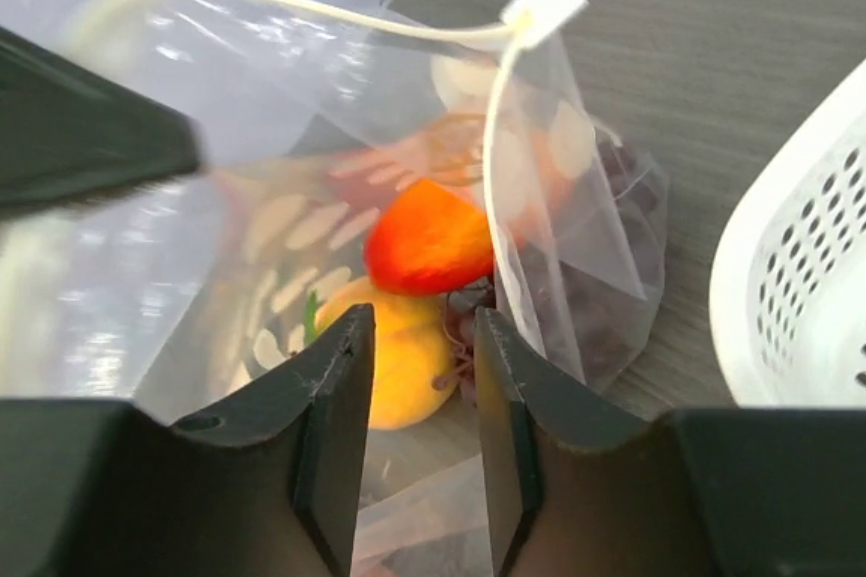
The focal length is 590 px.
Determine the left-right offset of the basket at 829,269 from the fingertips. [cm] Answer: About 16.7 cm to the right, I think.
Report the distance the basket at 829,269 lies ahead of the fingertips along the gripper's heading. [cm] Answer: About 6.8 cm along the axis.
